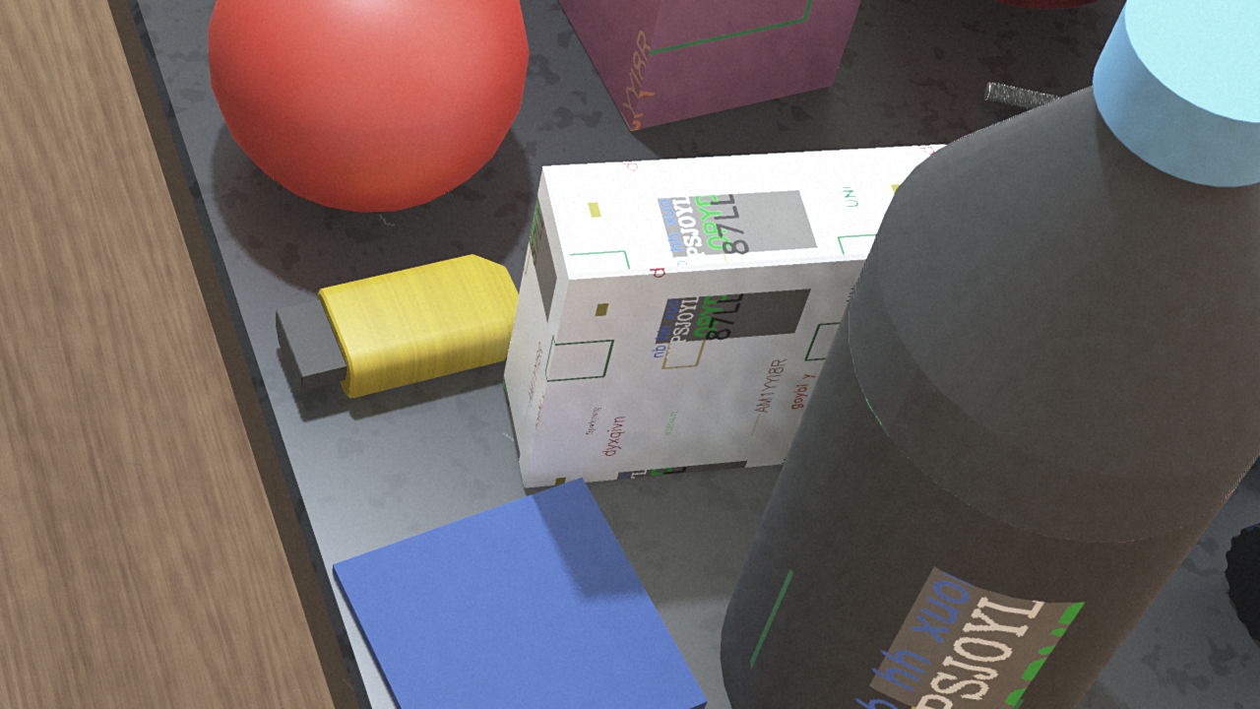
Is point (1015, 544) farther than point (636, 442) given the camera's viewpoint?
No

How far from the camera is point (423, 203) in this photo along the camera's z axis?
1.519ft

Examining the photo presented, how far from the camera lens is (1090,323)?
0.296 m

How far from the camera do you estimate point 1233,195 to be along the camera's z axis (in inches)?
11.35

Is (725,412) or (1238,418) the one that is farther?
(725,412)

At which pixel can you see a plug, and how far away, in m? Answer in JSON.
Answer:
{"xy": [401, 327], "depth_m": 0.440}

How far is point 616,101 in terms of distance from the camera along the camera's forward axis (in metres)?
0.506

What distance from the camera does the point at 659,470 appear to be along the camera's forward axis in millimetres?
443

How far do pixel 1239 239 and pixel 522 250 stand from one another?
0.214m

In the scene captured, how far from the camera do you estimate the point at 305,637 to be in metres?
1.197

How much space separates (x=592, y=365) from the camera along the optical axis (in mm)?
405

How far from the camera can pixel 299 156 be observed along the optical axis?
439 millimetres

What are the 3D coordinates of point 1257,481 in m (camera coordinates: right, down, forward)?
(0.142, 0.029, 0.470)

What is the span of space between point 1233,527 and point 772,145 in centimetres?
14.2

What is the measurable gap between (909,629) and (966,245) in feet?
0.250

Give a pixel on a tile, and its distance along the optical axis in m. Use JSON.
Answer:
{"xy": [517, 613], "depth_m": 0.417}

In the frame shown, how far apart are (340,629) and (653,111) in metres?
0.156

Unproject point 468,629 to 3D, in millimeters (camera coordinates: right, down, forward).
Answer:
(-32, 55, 413)

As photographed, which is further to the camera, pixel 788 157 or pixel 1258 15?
pixel 788 157
